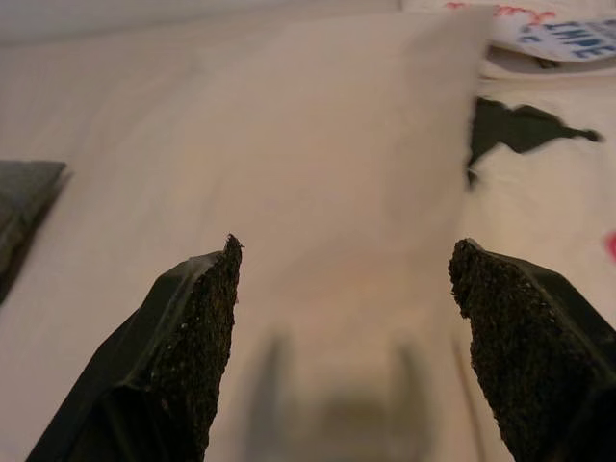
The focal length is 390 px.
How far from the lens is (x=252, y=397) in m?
0.188

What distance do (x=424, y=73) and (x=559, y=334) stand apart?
1.033 feet

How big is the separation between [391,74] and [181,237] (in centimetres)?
21.2

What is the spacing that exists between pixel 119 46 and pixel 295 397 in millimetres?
876

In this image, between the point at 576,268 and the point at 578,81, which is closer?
the point at 576,268

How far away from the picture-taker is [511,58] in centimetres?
48.6

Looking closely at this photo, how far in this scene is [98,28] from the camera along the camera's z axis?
0.866m

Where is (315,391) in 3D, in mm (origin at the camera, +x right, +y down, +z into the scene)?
(4, 81, 191)

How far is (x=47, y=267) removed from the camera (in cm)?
26.1

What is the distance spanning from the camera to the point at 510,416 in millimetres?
77

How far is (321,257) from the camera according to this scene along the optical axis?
0.224 meters

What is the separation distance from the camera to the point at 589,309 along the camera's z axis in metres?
0.070

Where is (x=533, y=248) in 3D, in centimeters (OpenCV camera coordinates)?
(18.8, 1.9, 32.3)

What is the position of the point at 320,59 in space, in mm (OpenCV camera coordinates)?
(11, -144, 338)

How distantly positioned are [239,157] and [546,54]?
1.356 feet

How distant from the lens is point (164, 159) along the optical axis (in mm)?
284

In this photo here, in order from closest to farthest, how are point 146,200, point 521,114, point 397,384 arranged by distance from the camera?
point 397,384
point 146,200
point 521,114

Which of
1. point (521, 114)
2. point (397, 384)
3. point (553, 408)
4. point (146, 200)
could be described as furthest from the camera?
point (521, 114)

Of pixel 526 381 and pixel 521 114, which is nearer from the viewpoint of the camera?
pixel 526 381

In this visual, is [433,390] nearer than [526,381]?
No

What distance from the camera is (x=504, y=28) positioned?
1.507 feet

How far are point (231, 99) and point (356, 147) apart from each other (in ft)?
0.376

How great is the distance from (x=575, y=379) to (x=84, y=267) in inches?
10.22
